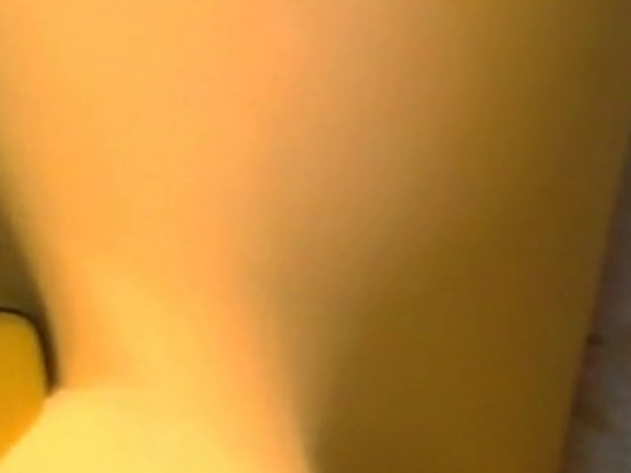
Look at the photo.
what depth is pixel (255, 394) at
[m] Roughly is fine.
Approx. 0.10 m.
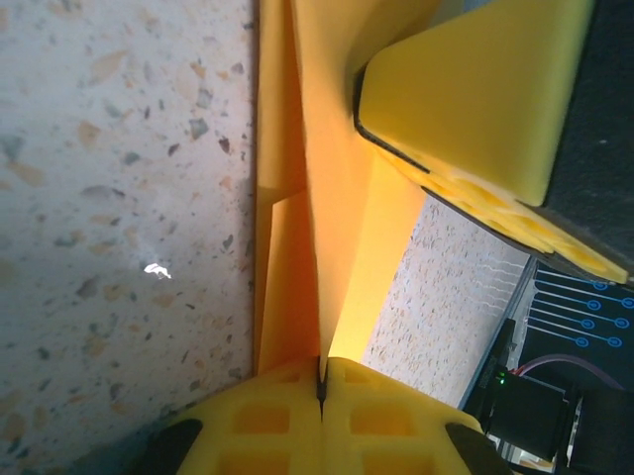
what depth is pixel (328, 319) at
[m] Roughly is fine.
Approx. 0.09 m.
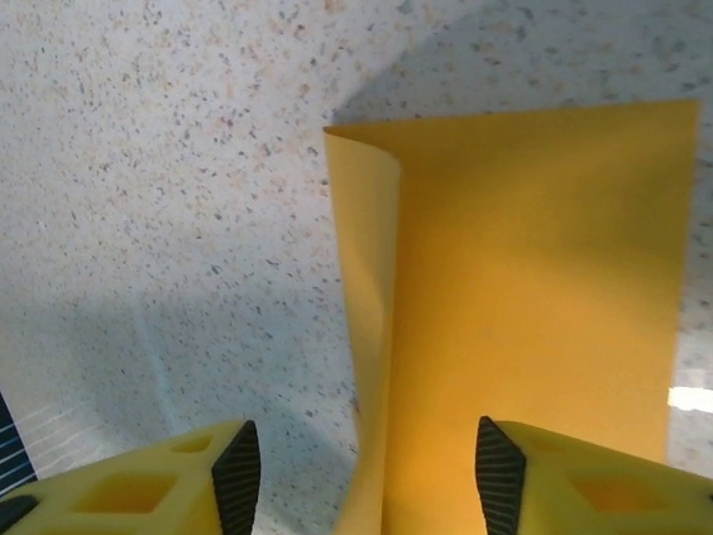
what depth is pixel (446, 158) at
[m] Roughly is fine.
Approx. 0.13 m.
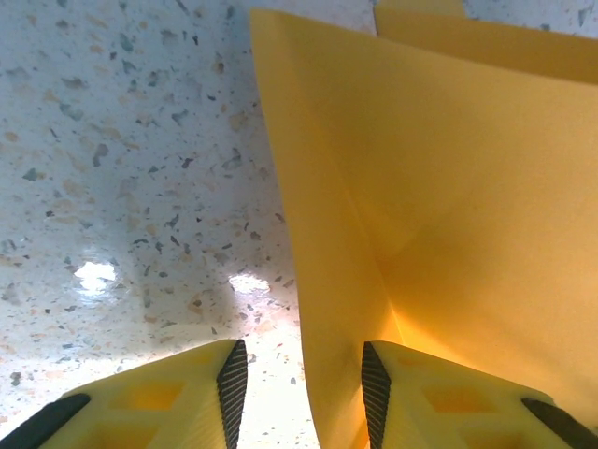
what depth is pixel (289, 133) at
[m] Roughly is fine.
Approx. 0.08 m.
